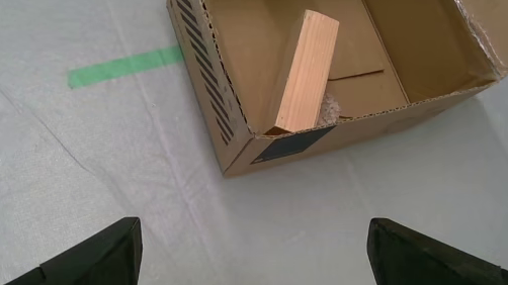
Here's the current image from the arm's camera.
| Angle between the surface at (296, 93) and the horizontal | 4° |
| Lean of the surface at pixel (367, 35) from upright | 89° |
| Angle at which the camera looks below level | 63° |
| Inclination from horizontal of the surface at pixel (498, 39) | 52° |
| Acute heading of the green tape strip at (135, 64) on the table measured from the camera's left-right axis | 25° |
